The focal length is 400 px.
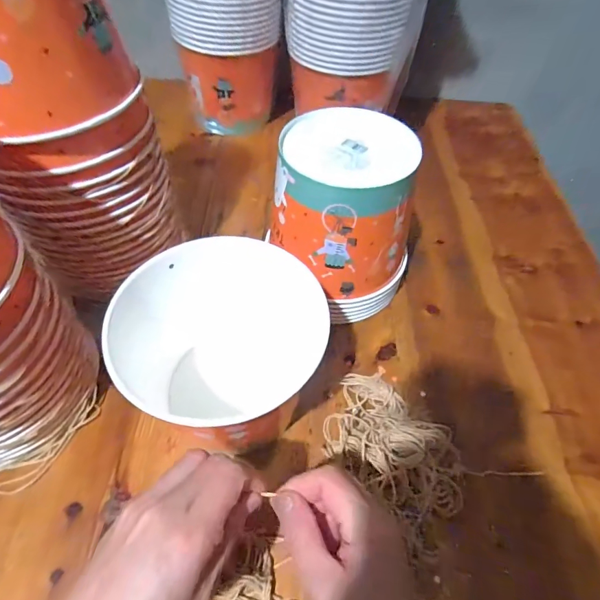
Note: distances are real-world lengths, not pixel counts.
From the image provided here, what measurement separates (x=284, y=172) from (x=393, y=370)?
232mm

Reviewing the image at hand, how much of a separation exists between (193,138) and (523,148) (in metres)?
0.569

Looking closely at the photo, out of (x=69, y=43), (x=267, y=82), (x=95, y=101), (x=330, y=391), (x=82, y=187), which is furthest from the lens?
(x=267, y=82)

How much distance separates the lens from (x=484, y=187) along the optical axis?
62.6 centimetres

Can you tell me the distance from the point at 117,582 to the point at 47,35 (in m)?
0.344

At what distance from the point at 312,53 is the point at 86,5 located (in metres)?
0.343

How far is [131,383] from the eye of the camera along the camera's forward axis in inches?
12.64

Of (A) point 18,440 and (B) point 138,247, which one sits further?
(B) point 138,247

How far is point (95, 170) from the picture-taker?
35.3 centimetres

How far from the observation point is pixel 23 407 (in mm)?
322

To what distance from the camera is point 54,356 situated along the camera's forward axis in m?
0.336

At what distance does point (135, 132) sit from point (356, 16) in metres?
0.344

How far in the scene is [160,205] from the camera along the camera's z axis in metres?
0.422

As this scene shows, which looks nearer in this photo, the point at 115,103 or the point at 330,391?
the point at 115,103

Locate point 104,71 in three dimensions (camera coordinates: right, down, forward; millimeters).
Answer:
(-155, -182, 315)

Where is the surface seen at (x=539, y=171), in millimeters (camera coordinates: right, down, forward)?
(392, -211, 652)

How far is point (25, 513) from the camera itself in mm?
334

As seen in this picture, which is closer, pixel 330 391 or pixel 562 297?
pixel 330 391

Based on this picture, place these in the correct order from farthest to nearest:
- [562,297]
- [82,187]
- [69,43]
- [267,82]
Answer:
[267,82] > [562,297] > [82,187] > [69,43]

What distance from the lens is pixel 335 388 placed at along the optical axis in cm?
40.8

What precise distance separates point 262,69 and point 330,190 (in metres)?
0.417

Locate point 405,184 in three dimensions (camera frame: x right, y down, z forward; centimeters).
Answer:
(9.2, -10.1, 34.8)

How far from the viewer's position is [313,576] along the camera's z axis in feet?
0.714
